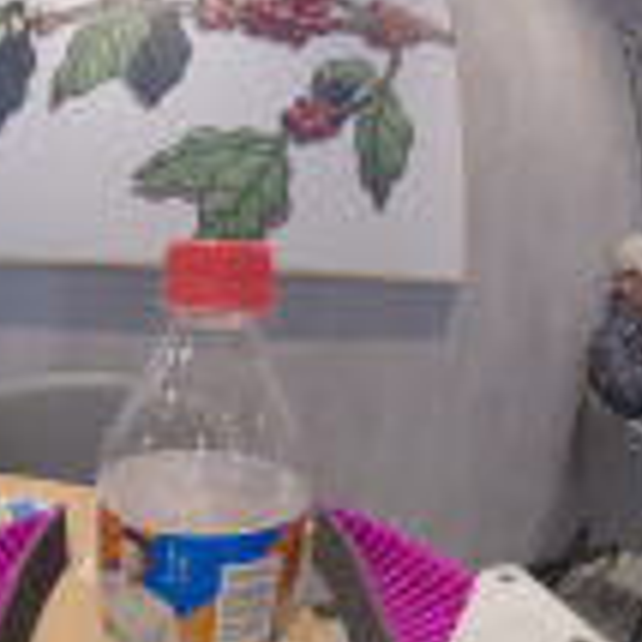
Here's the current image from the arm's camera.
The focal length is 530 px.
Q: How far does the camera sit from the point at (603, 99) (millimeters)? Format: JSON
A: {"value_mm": 1582}
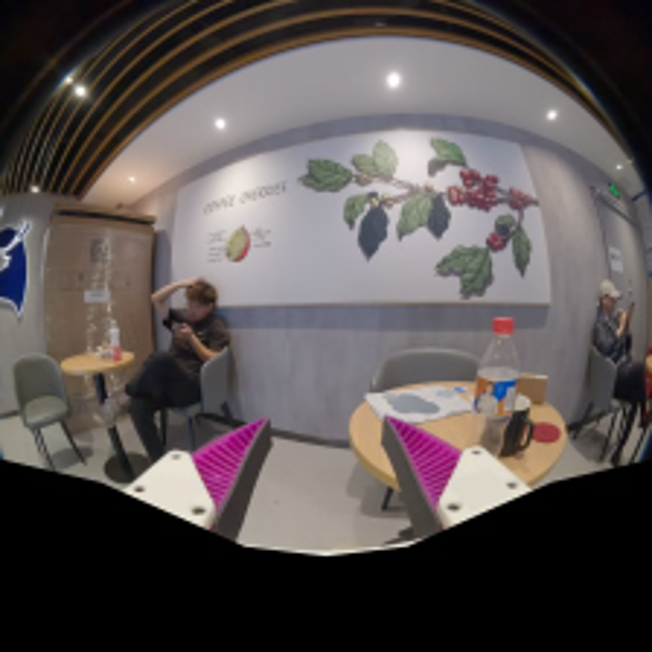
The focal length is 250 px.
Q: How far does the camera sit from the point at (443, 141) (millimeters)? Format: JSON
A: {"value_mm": 1257}
